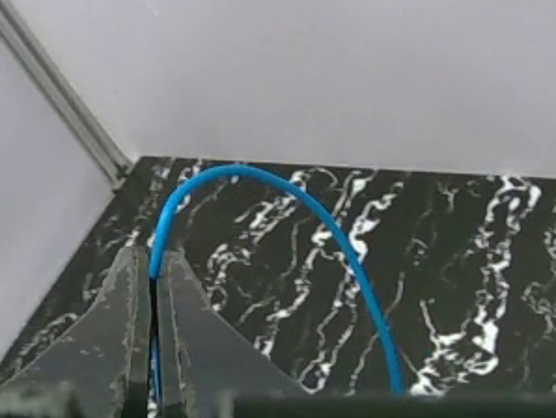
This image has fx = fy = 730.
[request] Compare the surface at x=84, y=217 with the surface at x=142, y=271: which one is closer to the camera?
[reply] the surface at x=142, y=271
[request] whats closer to the camera the surface at x=62, y=167 or the surface at x=133, y=333
[reply] the surface at x=133, y=333
[request] Depth-wise, the surface at x=79, y=204 or the surface at x=504, y=15: which comes first?
[reply] the surface at x=504, y=15
[request] How far into the scene is the surface at x=295, y=297, counting from the camera, in millimetres?
[reply] 748 millimeters
[request] Between the surface at x=295, y=297 and the surface at x=142, y=271, what's the distance, in millimetres?
[reply] 625 millimeters
[request] The surface at x=84, y=217 from the surface at x=133, y=333, distance, in millimetres?
[reply] 952 millimeters
